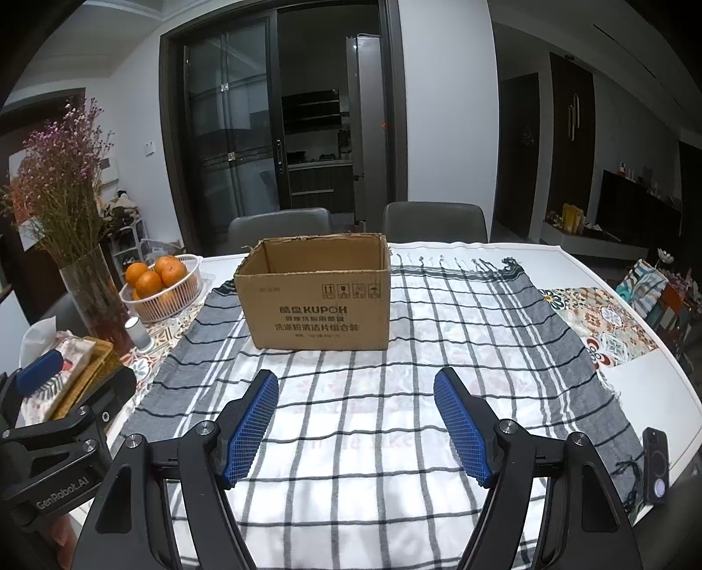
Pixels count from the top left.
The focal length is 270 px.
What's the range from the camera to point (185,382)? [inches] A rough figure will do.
15 in
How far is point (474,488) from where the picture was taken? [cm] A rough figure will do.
23 cm
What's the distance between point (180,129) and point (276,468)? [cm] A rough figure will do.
201 cm
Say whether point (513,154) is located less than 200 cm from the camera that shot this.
no
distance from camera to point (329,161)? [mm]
3121 mm
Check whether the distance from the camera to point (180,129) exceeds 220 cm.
no
